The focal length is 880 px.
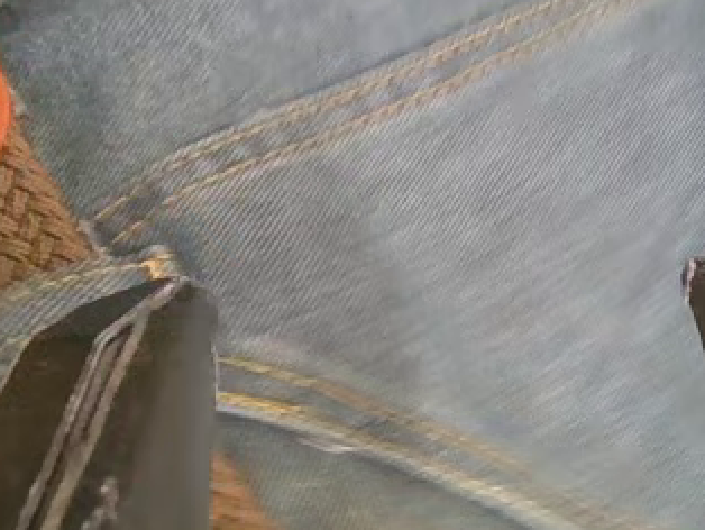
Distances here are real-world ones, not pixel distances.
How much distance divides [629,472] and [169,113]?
11.5cm

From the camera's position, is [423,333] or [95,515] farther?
[423,333]

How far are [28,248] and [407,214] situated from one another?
0.242 ft

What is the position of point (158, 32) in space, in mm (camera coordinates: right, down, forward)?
(-37, -45, 168)

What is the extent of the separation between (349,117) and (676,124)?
7.5cm

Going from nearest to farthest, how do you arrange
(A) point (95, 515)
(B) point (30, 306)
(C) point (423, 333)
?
(A) point (95, 515) < (B) point (30, 306) < (C) point (423, 333)

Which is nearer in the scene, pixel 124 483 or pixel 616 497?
pixel 124 483

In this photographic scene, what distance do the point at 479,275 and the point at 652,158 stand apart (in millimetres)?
50

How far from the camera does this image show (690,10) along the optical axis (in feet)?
0.649

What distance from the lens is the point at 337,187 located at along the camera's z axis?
0.176 metres

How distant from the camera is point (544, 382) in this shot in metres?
0.178

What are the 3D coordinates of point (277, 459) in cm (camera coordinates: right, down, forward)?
(-1.3, 3.3, 15.1)

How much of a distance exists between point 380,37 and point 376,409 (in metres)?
0.079

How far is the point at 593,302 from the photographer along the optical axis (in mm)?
185

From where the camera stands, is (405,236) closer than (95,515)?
No

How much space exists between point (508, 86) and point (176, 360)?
132 millimetres

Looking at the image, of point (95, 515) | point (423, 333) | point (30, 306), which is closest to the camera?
point (95, 515)

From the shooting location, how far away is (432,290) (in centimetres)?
17.6

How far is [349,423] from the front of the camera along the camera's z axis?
0.520 feet

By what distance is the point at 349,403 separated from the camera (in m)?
0.160

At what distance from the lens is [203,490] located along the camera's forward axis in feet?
0.293

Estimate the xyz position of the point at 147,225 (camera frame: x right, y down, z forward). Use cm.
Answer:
(-3.7, -0.7, 15.9)

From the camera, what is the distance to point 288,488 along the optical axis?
0.490 ft
